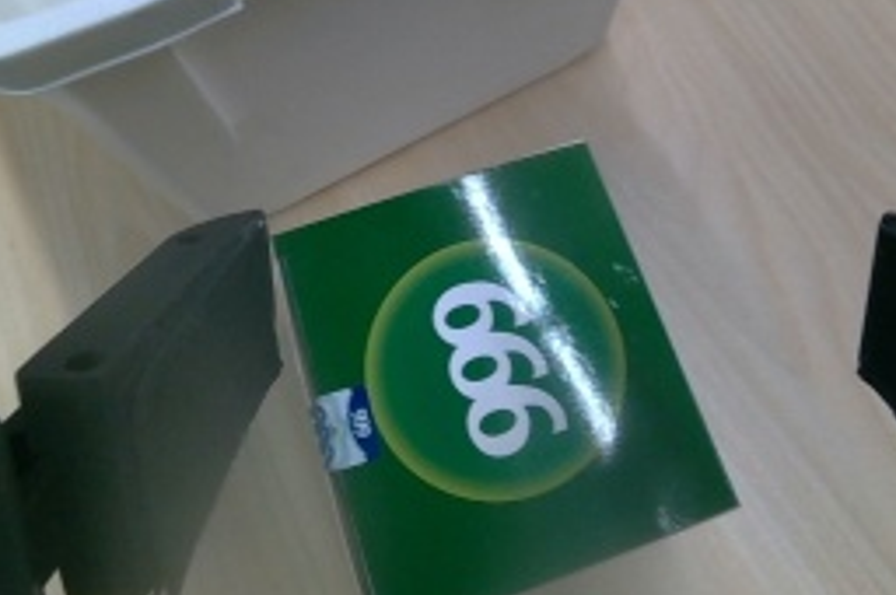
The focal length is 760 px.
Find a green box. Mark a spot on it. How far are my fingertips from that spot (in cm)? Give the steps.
Where the fingertips would meet: at (563, 246), depth ~ 11.2 cm
Green box: at (523, 456), depth ~ 14.9 cm
Forward = object depth - fingertip depth = 14.9 - 11.2 = 3.7 cm
Right of the fingertips ~ -0.5 cm
Down from the fingertips ~ 4.3 cm
Distance = sqrt(forward**2 + right**2 + down**2) = sqrt(3.7**2 + (-0.5)**2 + 4.3**2) = 5.7 cm
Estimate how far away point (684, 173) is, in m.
0.253
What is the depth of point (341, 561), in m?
0.213
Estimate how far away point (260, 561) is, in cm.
21.3
